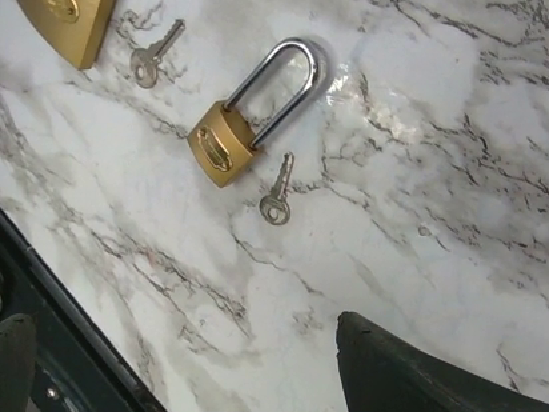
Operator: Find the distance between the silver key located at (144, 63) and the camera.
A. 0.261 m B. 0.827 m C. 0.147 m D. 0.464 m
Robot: A
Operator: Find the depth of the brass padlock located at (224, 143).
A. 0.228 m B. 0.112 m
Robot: A
